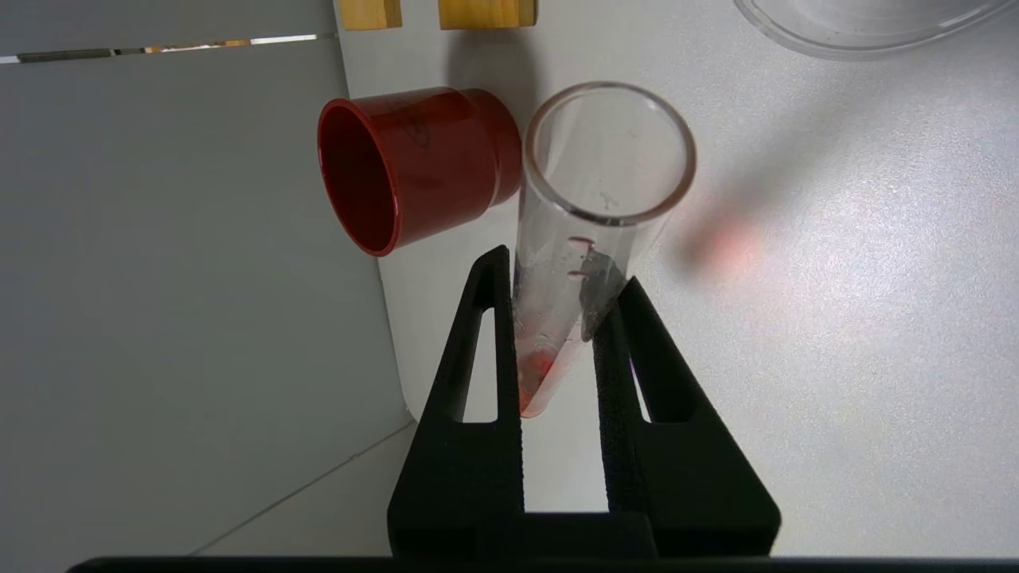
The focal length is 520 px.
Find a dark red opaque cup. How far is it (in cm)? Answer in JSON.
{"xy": [419, 148], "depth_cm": 24.8}
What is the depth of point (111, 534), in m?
0.420
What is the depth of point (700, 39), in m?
0.199
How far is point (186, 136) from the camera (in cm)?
36.9
